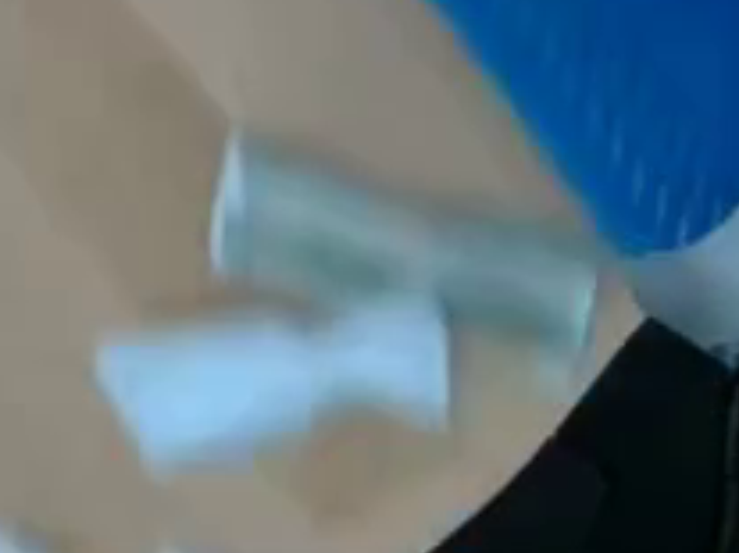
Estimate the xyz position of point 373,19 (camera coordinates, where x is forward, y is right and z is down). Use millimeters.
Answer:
(253, 1, -56)

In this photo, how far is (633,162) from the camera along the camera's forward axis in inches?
7.95

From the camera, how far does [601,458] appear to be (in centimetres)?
7.1

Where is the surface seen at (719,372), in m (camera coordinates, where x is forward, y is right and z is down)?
(0.084, 0.026, 0.007)

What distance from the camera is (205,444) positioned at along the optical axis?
294 mm

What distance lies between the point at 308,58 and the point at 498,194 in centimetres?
5.1

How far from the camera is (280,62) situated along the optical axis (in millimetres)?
261

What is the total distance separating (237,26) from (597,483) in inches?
8.19

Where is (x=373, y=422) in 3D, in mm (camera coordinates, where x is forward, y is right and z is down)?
(284, 2, 34)

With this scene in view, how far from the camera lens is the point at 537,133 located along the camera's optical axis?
0.185 metres

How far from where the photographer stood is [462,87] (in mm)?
252

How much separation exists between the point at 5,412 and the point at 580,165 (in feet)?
0.583

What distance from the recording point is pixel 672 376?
8.3cm

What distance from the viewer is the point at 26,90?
275 mm

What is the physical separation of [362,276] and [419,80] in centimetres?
4.7

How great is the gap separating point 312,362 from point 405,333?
0.074 feet

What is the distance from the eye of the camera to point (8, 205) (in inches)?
11.30

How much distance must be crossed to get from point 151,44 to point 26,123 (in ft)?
0.115
